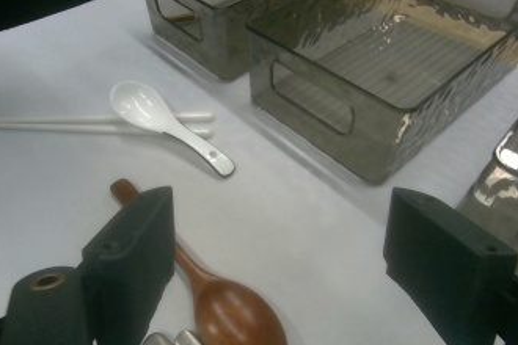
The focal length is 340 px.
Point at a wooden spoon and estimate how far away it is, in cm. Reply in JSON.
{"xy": [240, 331], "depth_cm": 17.8}
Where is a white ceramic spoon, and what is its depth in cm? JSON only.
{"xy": [137, 102], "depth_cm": 31.0}
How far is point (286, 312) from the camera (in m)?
0.209
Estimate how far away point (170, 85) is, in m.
0.354
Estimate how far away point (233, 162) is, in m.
0.284
